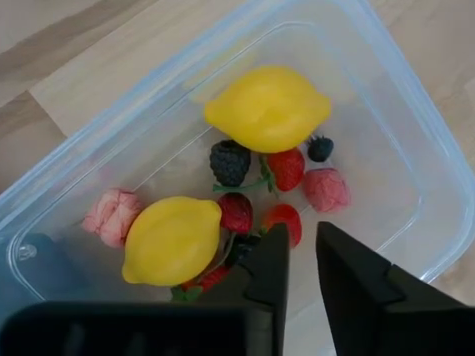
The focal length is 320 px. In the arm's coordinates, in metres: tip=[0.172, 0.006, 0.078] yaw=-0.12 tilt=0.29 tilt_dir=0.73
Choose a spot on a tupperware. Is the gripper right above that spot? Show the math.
Tupperware: pixel (311, 40)
Going straight down, the gripper lands at: (253, 192)
Error right in the image ≈ 0.037 m
Error up in the image ≈ 0.089 m
Image right, in the arm's axes = (cos(yaw), sin(yaw)) = (cos(-0.12), sin(-0.12)) = (0.993, -0.120)
Image up, in the arm's axes = (-sin(yaw), cos(yaw)) = (0.120, 0.993)
Move = error right × image right + error up × image up = 0.037 × (0.993, -0.120) + 0.089 × (0.120, 0.993) = (0.047, 0.084) m
Target = tip + move = (0.172, 0.006) + (0.047, 0.084) = (0.219, 0.090) m
Length of the move = √(0.047² + 0.084²) = 0.096 m
Lined up (within 0.02 m)? 0.096 ≥ 0.02, so no
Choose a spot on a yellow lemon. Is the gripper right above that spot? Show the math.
Yellow lemon: pixel (173, 234)
Going straight down, the gripper lands at: (253, 192)
Error right in the image ≈ -0.045 m
Error up in the image ≈ -0.014 m
Image right, in the arm's axes = (cos(yaw), sin(yaw)) = (cos(-0.12), sin(-0.12)) = (0.993, -0.120)
Image up, in the arm's axes = (-sin(yaw), cos(yaw)) = (0.120, 0.993)
Move = error right × image right + error up × image up = -0.045 × (0.993, -0.120) + (-0.014) × (0.120, 0.993) = (-0.046, -0.009) m
Target = tip + move = (0.172, 0.006) + (-0.046, -0.009) = (0.126, -0.003) m
Length of the move = √((-0.046)² + (-0.009)²) = 0.047 m
Lined up (within 0.02 m)? 0.047 ≥ 0.02, so no
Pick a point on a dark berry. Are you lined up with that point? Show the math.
Dark berry: pixel (231, 157)
Going straight down, the gripper lands at: (253, 192)
Error right in the image ≈ -0.014 m
Error up in the image ≈ 0.022 m
Image right, in the arm's axes = (cos(yaw), sin(yaw)) = (cos(-0.12), sin(-0.12)) = (0.993, -0.120)
Image up, in the arm's axes = (-sin(yaw), cos(yaw)) = (0.120, 0.993)
Move = error right × image right + error up × image up = -0.014 × (0.993, -0.120) + 0.022 × (0.120, 0.993) = (-0.011, 0.024) m
Target = tip + move = (0.172, 0.006) + (-0.011, 0.024) = (0.161, 0.030) m
Length of the move = √((-0.011)² + 0.024²) = 0.026 m
Lined up (within 0.02 m)? 0.026 ≥ 0.02, so no
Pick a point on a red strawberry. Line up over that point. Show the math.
Red strawberry: pixel (282, 214)
Going straight down, the gripper lands at: (253, 192)
Error right in the image ≈ 0.017 m
Error up in the image ≈ -0.012 m
Image right, in the arm's axes = (cos(yaw), sin(yaw)) = (cos(-0.12), sin(-0.12)) = (0.993, -0.120)
Image up, in the arm's axes = (-sin(yaw), cos(yaw)) = (0.120, 0.993)
Move = error right × image right + error up × image up = 0.017 × (0.993, -0.120) + (-0.012) × (0.120, 0.993) = (0.015, -0.014) m
Target = tip + move = (0.172, 0.006) + (0.015, -0.014) = (0.187, -0.008) m
Length of the move = √(0.015² + (-0.014)²) = 0.021 m
Already lined up (within 0.02 m)? 0.021 ≥ 0.02, so no
